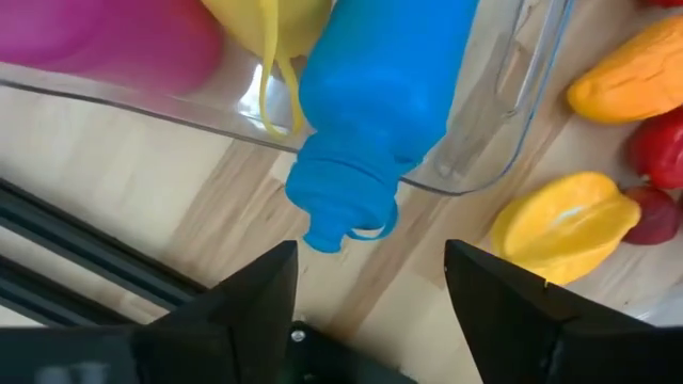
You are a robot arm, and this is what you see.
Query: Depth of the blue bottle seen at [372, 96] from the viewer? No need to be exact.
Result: Around 0.14 m.
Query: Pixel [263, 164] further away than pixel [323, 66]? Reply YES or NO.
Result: YES
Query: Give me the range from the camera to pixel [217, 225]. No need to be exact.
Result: Around 0.26 m.
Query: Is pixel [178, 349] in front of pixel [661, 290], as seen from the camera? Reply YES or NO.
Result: YES
